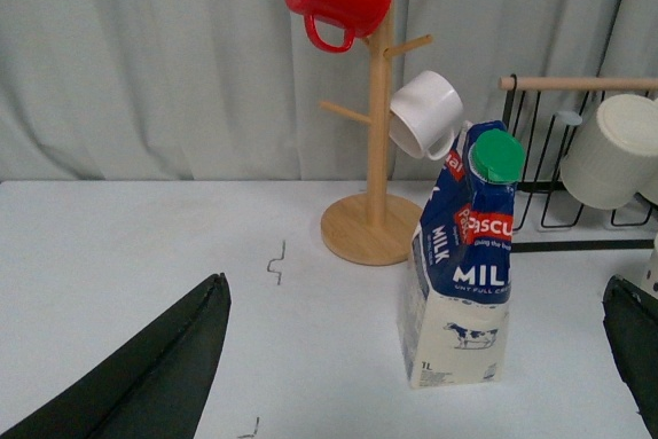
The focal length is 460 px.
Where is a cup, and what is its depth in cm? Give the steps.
Location: (427, 107)
Opposite edges: (411, 156), (436, 73)
Span in pixels = √((436 − 411)² + (156 − 73)²) = 87 px
Actual span ≈ 9.1 cm
Depth = focal length × actual span ÷ span in pixels = 460 × 9.1 ÷ 87 = 48.1 cm
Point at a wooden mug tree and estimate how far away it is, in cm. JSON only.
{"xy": [368, 227], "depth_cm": 52.6}
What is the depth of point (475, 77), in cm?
53.6
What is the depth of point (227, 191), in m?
0.610
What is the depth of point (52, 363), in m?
0.380
